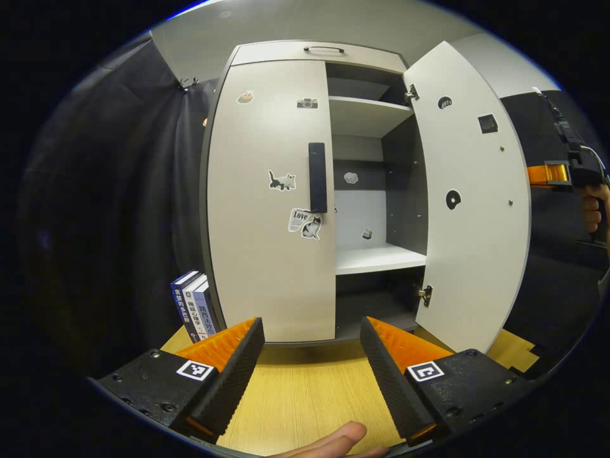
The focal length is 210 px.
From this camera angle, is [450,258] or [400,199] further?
[400,199]

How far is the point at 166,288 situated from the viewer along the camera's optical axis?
2.160ft

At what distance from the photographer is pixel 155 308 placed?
1.860ft

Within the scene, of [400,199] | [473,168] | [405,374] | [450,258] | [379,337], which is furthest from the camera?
[400,199]

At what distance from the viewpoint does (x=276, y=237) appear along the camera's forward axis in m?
0.37

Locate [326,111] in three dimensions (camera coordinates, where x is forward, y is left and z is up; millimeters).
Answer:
(351, -42, 273)

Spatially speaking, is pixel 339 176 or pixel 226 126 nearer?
pixel 226 126

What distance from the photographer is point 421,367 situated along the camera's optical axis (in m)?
0.06

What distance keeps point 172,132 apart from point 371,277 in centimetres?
112.9

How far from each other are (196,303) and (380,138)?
834 mm

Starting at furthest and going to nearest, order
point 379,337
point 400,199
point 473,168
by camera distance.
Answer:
1. point 400,199
2. point 473,168
3. point 379,337

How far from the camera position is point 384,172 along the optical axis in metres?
0.66

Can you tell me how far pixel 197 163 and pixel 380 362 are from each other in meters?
0.94

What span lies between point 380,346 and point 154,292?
0.81 m

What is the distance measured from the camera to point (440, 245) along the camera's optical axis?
14.40 inches

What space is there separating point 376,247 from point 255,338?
57.9cm

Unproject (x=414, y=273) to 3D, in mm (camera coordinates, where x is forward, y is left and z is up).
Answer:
(484, -298, -138)

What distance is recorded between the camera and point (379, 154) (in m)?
0.65

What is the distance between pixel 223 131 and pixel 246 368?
0.43 meters

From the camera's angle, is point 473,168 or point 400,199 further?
point 400,199

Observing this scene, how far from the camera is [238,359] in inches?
3.30

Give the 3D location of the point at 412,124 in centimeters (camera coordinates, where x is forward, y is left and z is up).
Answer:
(41.4, -27.7, 31.6)

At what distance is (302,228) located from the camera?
1.210ft
